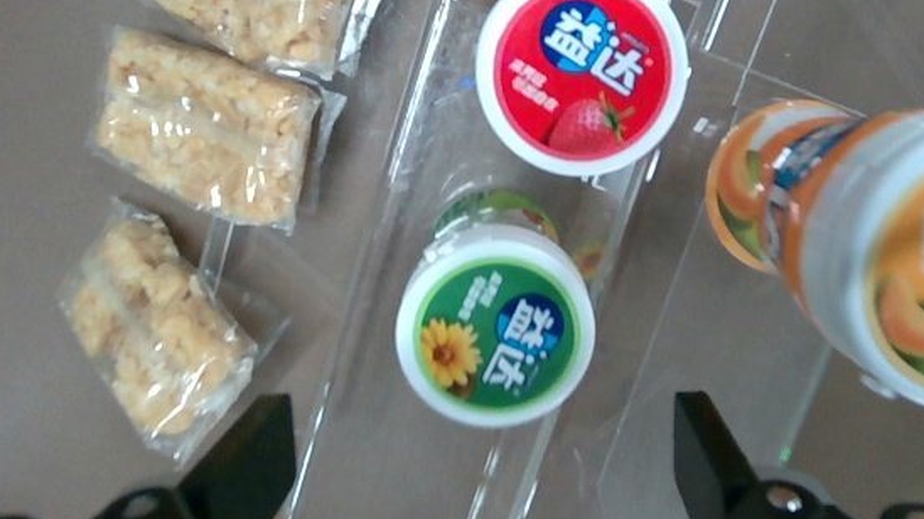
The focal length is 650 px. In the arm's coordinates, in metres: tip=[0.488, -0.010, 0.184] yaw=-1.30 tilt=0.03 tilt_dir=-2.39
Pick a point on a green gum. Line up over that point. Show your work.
Green gum: at (494, 327)
Where the gripper would land: (493, 357)
Gap right in the picture ≈ 0.000 m
Gap up in the picture ≈ 0.008 m
Picture right, in the arm's axes = (cos(yaw), sin(yaw)) = (cos(-1.30), sin(-1.30)) = (0.267, -0.964)
Picture up, in the arm's axes = (-sin(yaw), cos(yaw)) = (0.964, 0.267)
Move = gap right × picture right + gap up × picture up = 0.000 × (0.267, -0.964) + 0.008 × (0.964, 0.267) = (0.008, 0.002) m
New position = tip + move = (0.488, -0.010) + (0.008, 0.002) = (0.496, -0.008) m
Length of the move = √(0.008² + 0.002²) = 0.008 m
Already lined up (within 0.02 m)? 0.008 < 0.02, so yes
